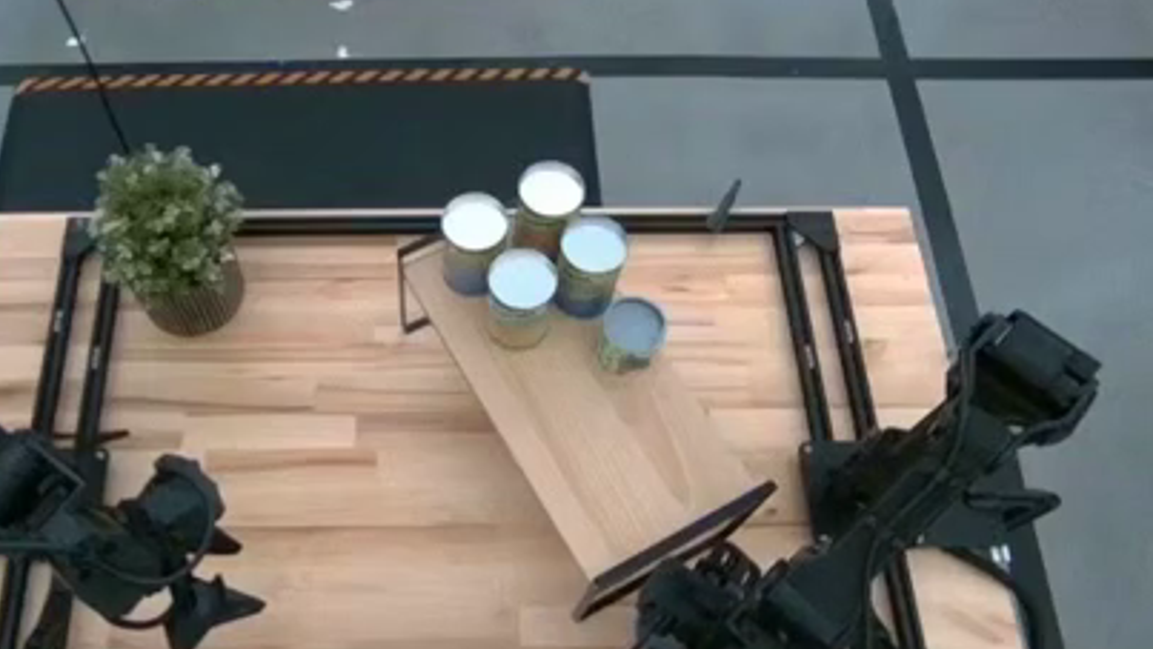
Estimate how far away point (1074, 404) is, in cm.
66.4
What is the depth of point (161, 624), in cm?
73.6
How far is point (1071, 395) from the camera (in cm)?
65.5
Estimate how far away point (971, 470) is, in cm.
65.0
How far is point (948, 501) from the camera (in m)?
0.660
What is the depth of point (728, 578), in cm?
89.6
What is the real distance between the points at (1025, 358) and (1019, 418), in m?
0.060
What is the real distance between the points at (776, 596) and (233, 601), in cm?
44.6
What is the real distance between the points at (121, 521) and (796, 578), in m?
0.540
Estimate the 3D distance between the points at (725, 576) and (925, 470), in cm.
27.6
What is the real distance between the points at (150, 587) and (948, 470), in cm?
63.2
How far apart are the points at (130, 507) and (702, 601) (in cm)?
51.6
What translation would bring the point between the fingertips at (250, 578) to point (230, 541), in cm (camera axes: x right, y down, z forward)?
-2.2, -3.1, 1.7
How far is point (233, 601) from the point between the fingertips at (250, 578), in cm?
7.3
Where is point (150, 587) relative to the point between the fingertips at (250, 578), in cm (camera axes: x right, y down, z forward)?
-6.8, -1.2, -7.9
